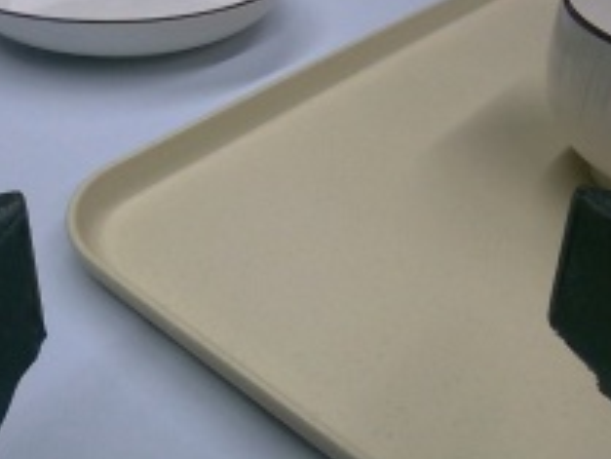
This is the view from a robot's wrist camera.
How far is point <524, 165> from where the picture was taken? In m, please.
0.255
Of point <211, 340> and point <551, 86>, which is a longer way from the camera?
point <551, 86>
State how much farther from the camera point <510, 144> is than point <548, 366>. In m, please.
0.091
how far away is point <556, 86> from the camera in this shot
In m, please.
0.215
How much distance lies between point <92, 235> and point <524, 165>, point to point? In m, please.
0.165
What's the camera's distance to point <92, 235>? In m, please.
0.199
Please give distance of point <510, 144> from point <211, 340>. In m, please.
0.157
